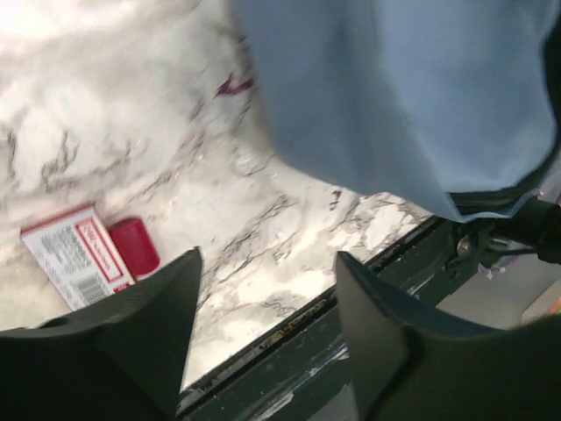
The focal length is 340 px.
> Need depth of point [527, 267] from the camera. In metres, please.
0.614 metres
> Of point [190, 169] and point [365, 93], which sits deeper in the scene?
point [190, 169]
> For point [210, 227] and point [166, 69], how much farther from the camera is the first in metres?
0.049 metres
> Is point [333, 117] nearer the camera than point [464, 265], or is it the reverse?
point [333, 117]
